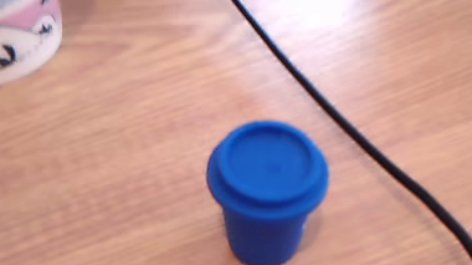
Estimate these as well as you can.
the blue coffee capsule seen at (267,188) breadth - 1.3 in
